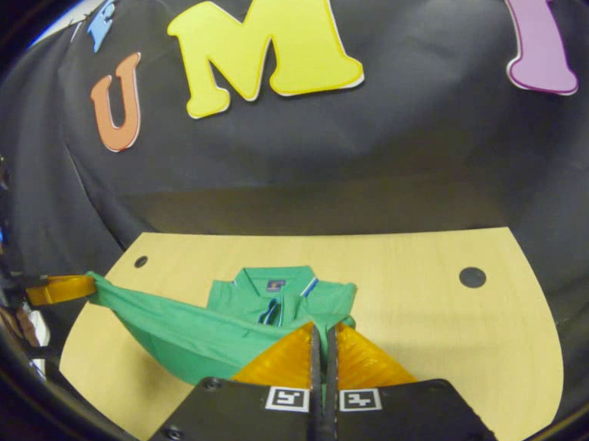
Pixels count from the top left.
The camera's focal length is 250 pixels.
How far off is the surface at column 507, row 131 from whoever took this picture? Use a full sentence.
The photo places the surface at column 507, row 131 at a depth of 24.7 cm.
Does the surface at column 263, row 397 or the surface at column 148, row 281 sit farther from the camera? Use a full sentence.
Given the surface at column 263, row 397 and the surface at column 148, row 281, the farther one from the lens is the surface at column 148, row 281.
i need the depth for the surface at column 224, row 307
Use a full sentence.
The camera is separated from the surface at column 224, row 307 by 43.2 cm.
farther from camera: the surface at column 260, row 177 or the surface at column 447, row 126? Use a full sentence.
Between the surface at column 260, row 177 and the surface at column 447, row 126, the more distant from the lens is the surface at column 260, row 177.
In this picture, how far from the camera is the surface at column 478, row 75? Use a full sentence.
The distance from the camera to the surface at column 478, row 75 is 20.6 cm.
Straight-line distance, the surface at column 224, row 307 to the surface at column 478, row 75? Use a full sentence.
Going straight from the surface at column 224, row 307 to the surface at column 478, row 75 covers 61.0 cm.
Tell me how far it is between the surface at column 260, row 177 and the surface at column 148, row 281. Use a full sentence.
The surface at column 260, row 177 and the surface at column 148, row 281 are 42.4 cm apart.
